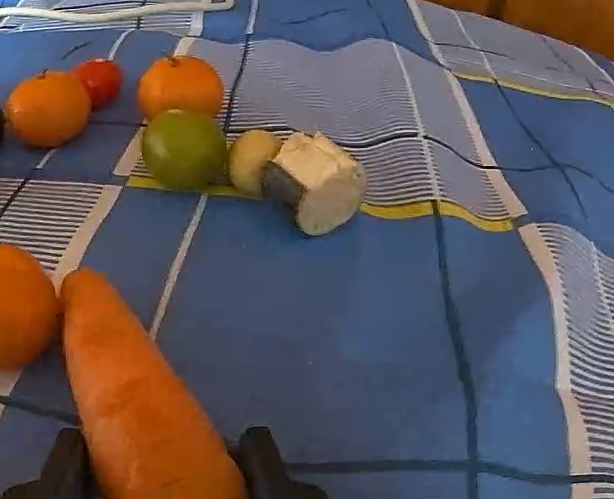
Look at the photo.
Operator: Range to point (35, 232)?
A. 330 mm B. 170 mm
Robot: B.
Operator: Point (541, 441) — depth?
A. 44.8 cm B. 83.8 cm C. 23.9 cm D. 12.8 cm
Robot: D.
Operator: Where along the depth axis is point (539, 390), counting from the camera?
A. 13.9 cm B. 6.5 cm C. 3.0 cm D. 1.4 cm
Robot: A.
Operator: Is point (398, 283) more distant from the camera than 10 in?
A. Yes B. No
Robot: B.
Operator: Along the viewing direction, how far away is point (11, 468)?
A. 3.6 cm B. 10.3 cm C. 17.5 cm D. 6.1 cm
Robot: B.
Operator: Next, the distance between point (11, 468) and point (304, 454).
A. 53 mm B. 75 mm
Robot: B.
